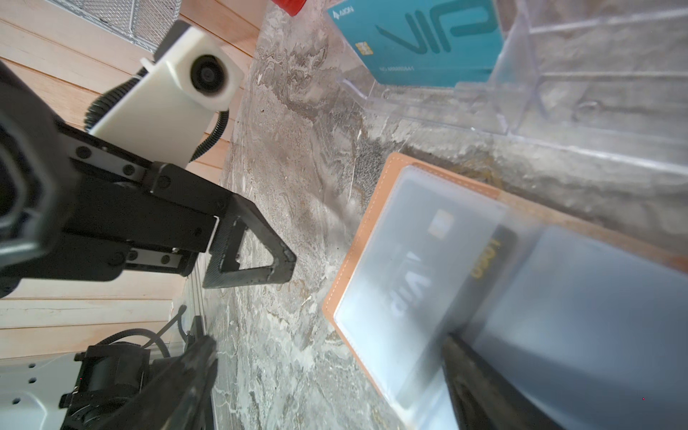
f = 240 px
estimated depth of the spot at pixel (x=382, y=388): 12.1 centimetres
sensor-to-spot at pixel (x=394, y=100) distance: 15.5 centimetres
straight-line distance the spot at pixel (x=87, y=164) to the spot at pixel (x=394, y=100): 17.0 centimetres
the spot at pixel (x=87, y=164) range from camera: 11.7 centimetres
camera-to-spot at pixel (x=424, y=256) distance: 11.1 centimetres
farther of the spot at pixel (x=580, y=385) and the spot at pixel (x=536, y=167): the spot at pixel (x=536, y=167)
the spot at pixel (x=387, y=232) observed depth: 13.1 centimetres
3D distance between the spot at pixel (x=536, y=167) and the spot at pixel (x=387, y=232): 6.7 centimetres
